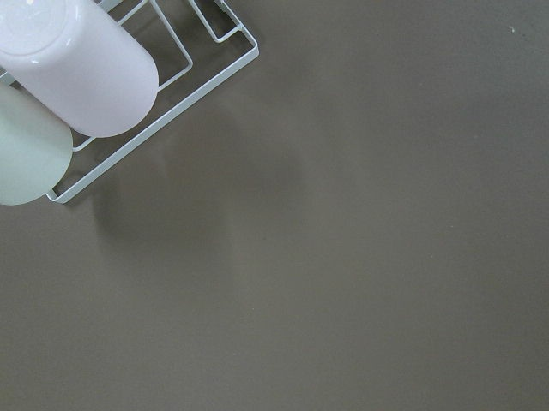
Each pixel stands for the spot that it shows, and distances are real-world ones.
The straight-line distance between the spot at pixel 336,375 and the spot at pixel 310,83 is 25.1 cm.
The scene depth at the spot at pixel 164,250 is 34.7 cm.
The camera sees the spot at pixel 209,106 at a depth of 36.2 cm.
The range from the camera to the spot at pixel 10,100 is 23.0 cm.
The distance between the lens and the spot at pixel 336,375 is 32.4 cm.
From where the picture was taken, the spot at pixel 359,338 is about 32.6 cm away.
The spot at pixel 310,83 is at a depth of 35.8 cm.
